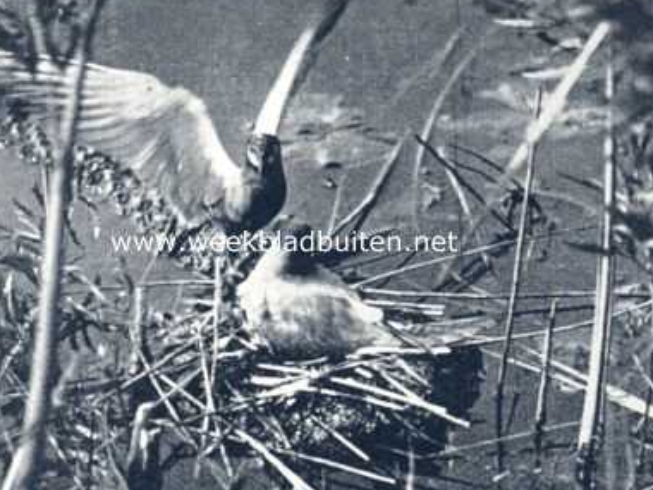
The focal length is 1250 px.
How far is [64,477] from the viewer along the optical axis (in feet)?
12.0

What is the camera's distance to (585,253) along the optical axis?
144 inches

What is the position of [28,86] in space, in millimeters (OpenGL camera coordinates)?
(-909, 482, -3768)

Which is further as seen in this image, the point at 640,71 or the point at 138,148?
the point at 138,148

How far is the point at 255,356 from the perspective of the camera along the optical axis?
364 centimetres

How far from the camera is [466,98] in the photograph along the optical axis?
3721 mm

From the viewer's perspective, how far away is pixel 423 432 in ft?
11.9

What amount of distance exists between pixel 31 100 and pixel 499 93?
141cm

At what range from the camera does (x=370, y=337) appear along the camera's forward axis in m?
3.62

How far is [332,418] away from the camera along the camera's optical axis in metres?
3.60

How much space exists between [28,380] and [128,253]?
482mm

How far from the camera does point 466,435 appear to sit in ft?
11.9

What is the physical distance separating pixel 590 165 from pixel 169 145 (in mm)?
1246

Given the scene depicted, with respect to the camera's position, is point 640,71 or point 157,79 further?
point 157,79

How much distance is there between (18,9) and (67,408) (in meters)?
1.23

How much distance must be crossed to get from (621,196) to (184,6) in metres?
1.43

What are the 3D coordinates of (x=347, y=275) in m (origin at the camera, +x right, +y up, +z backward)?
(0.06, -0.09, -3.69)

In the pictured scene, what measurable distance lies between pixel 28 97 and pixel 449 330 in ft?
4.77

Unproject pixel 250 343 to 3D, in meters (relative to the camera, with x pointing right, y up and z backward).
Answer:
(-0.22, -0.29, -3.65)

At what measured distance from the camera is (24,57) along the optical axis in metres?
3.77
